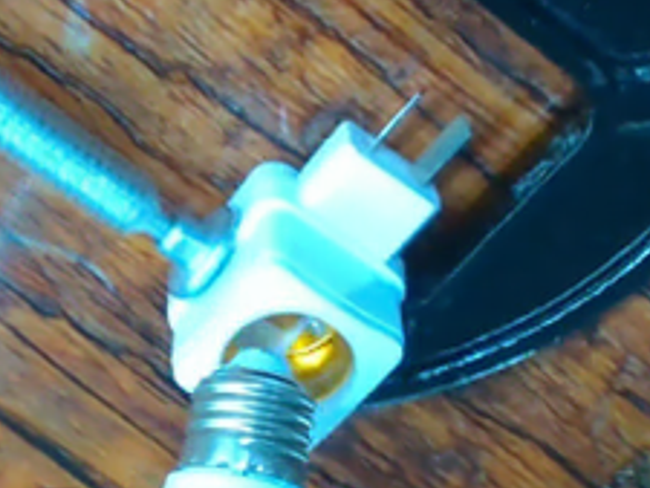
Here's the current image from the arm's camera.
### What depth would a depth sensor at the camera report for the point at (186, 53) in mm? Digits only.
294

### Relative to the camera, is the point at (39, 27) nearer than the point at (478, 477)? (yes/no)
yes

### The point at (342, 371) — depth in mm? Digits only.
286

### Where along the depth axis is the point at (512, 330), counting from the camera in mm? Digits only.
312

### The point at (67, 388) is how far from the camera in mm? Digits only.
339

